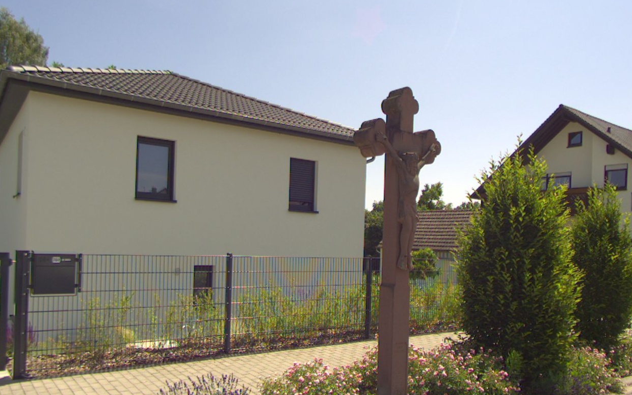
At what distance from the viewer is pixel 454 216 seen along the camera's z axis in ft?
113

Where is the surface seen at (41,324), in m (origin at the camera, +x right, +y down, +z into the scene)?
(-5.56, 2.46, 9.62)

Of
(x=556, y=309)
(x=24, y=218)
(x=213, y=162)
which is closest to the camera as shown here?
(x=556, y=309)

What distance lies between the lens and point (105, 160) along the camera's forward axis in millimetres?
10601

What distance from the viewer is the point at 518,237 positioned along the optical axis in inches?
238

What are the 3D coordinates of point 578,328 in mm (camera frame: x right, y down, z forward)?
(3845, 1869, 7548)

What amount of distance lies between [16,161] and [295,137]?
687 centimetres

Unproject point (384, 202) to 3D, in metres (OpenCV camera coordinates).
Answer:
(0.62, 0.05, 4.67)

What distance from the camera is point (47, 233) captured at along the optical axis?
32.1 feet

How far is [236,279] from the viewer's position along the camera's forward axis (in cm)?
1230

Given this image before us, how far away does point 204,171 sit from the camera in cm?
1200

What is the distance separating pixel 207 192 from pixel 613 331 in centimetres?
852

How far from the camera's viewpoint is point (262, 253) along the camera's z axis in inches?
508

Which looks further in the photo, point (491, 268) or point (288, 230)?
point (288, 230)

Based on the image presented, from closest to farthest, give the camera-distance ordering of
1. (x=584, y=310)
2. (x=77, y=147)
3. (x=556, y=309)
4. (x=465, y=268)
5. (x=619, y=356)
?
(x=556, y=309), (x=465, y=268), (x=619, y=356), (x=584, y=310), (x=77, y=147)

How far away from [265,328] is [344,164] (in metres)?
7.37

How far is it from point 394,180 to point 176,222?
797 cm

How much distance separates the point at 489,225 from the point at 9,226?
10517 millimetres

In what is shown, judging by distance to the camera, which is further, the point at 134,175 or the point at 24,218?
the point at 134,175

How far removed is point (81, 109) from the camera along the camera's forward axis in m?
10.4

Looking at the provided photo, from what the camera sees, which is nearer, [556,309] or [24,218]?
[556,309]

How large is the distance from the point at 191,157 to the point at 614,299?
877 centimetres

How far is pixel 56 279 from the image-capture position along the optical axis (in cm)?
518
